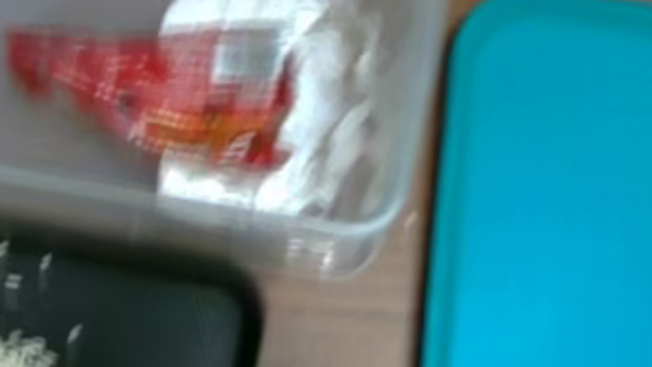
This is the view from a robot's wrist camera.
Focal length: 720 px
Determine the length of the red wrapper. About 10.2 centimetres
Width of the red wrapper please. About 5.1 centimetres
